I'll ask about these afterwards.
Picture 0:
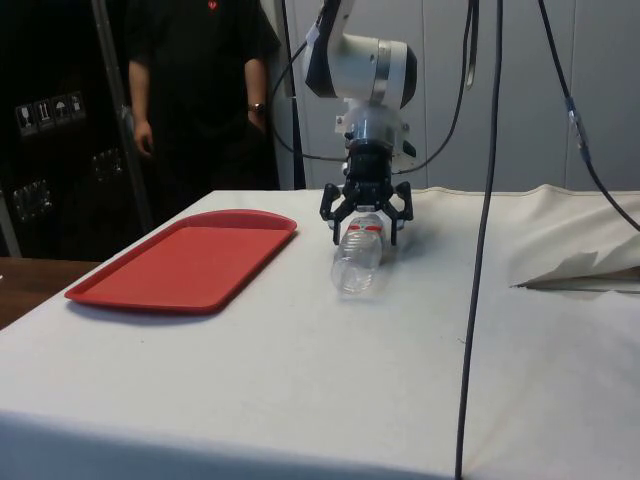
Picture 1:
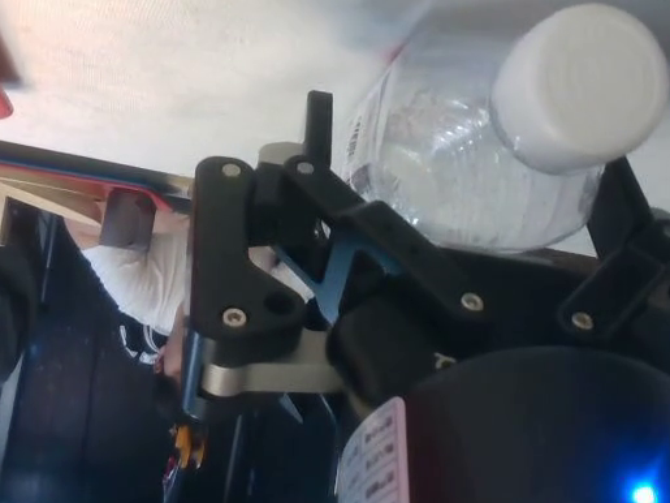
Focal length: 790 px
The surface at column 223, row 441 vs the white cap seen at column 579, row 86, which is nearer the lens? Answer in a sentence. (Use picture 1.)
Between the white cap seen at column 579, row 86 and the surface at column 223, row 441, the nearer to the camera turns out to be the white cap seen at column 579, row 86.

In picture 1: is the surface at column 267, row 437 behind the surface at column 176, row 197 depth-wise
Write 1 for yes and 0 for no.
1

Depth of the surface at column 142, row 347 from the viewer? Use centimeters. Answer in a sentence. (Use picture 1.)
The surface at column 142, row 347 sits 230 centimetres from the camera.

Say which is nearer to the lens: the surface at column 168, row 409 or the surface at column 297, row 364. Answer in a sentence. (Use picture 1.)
For the surface at column 168, row 409 versus the surface at column 297, row 364, closer to the camera is the surface at column 297, row 364.

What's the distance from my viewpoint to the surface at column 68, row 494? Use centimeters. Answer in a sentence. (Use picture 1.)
The surface at column 68, row 494 lies at roughly 466 centimetres from the camera.

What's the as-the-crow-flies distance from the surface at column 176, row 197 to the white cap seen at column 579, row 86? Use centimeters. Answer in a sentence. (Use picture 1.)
The surface at column 176, row 197 and the white cap seen at column 579, row 86 sit about 132 centimetres from each other.

